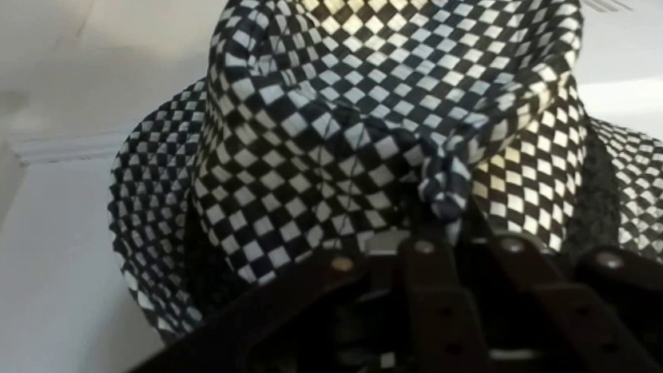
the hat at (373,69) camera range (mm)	219
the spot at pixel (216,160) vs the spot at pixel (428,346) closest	spot at pixel (428,346)
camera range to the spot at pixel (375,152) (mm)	154
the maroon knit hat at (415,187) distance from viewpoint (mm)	Not in the image
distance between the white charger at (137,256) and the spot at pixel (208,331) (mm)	No white charger in this image
